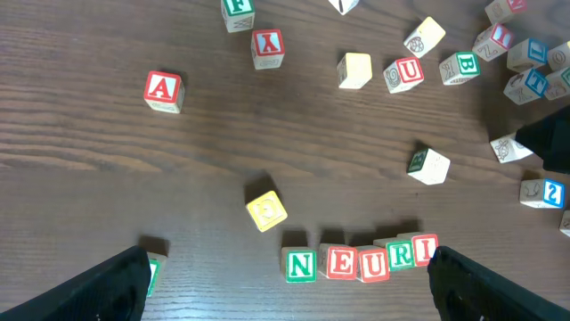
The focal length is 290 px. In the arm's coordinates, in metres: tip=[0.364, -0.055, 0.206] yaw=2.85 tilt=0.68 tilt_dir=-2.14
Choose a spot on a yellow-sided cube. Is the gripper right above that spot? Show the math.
Yellow-sided cube: at (265, 209)
Where the gripper would land: (242, 232)
Error right in the image ≈ 0.020 m
Error up in the image ≈ 0.022 m
Image right, in the arm's axes = (cos(yaw), sin(yaw)) = (cos(2.85), sin(2.85)) = (-0.958, 0.287)
Image up, in the arm's axes = (-sin(yaw), cos(yaw)) = (-0.287, -0.958)
Move = error right × image right + error up × image up = 0.020 × (-0.958, 0.287) + 0.022 × (-0.287, -0.958) = (-0.025, -0.015) m
Target = tip + move = (0.364, -0.055) + (-0.025, -0.015) = (0.339, -0.070) m
Distance to move = √((-0.025)² + (-0.015)²) = 0.029 m
Lined up (within 0.02 m)? 0.029 ≥ 0.02, so no
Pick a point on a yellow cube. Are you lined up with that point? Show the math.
Yellow cube: at (428, 34)
Where the gripper would land: (242, 232)
Error right in the image ≈ 0.213 m
Error up in the image ≈ 0.233 m
Image right, in the arm's axes = (cos(yaw), sin(yaw)) = (cos(2.85), sin(2.85)) = (-0.958, 0.287)
Image up, in the arm's axes = (-sin(yaw), cos(yaw)) = (-0.287, -0.958)
Move = error right × image right + error up × image up = 0.213 × (-0.958, 0.287) + 0.233 × (-0.287, -0.958) = (-0.271, -0.162) m
Target = tip + move = (0.364, -0.055) + (-0.271, -0.162) = (0.093, -0.217) m
Distance to move = √((-0.271)² + (-0.162)²) = 0.316 m
Lined up (within 0.02 m)? 0.316 ≥ 0.02, so no
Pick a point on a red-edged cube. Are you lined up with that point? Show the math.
Red-edged cube: at (165, 93)
Where the gripper would land: (242, 232)
Error right in the image ≈ -0.081 m
Error up in the image ≈ 0.131 m
Image right, in the arm's axes = (cos(yaw), sin(yaw)) = (cos(2.85), sin(2.85)) = (-0.958, 0.287)
Image up, in the arm's axes = (-sin(yaw), cos(yaw)) = (-0.287, -0.958)
Move = error right × image right + error up × image up = -0.081 × (-0.958, 0.287) + 0.131 × (-0.287, -0.958) = (0.040, -0.149) m
Target = tip + move = (0.364, -0.055) + (0.040, -0.149) = (0.404, -0.204) m
Distance to move = √(0.040² + (-0.149)²) = 0.154 m
Lined up (within 0.02 m)? 0.154 ≥ 0.02, so no
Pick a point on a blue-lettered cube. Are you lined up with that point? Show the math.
Blue-lettered cube: at (543, 194)
Where the gripper would land: (242, 232)
Error right in the image ≈ 0.354 m
Error up in the image ≈ 0.042 m
Image right, in the arm's axes = (cos(yaw), sin(yaw)) = (cos(2.85), sin(2.85)) = (-0.958, 0.287)
Image up, in the arm's axes = (-sin(yaw), cos(yaw)) = (-0.287, -0.958)
Move = error right × image right + error up × image up = 0.354 × (-0.958, 0.287) + 0.042 × (-0.287, -0.958) = (-0.351, 0.061) m
Target = tip + move = (0.364, -0.055) + (-0.351, 0.061) = (0.013, 0.006) m
Distance to move = √((-0.351)² + 0.061²) = 0.356 m
Lined up (within 0.02 m)? 0.356 ≥ 0.02, so no
